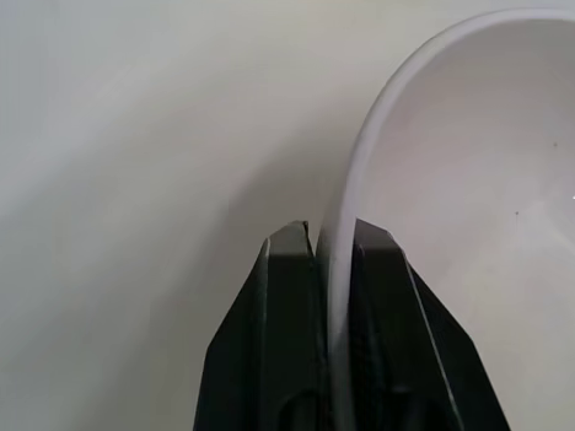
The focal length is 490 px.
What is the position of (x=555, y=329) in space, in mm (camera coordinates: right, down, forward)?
(78, 33, 140)

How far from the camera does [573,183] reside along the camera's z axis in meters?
0.141

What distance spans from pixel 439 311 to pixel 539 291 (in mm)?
91

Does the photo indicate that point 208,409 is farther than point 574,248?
No

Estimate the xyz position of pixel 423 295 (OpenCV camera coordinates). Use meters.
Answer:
(0.020, 0.012, 0.071)

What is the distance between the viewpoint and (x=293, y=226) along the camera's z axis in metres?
0.086

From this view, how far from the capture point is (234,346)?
0.065 m

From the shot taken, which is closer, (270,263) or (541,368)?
(270,263)

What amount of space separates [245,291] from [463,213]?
0.282ft

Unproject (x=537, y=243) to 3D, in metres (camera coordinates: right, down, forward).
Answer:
(0.075, 0.008, 0.143)

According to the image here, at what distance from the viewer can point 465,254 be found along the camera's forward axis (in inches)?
5.41

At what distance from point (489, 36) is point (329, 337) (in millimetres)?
67

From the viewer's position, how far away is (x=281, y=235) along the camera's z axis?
82 mm

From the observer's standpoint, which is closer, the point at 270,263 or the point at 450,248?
the point at 270,263

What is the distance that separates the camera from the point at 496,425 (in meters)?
0.058

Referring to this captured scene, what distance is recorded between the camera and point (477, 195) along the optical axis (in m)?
0.136

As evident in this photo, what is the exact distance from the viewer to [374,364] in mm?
61

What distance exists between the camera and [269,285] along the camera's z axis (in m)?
0.069

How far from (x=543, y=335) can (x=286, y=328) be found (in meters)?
0.108

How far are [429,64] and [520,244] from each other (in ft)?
0.270
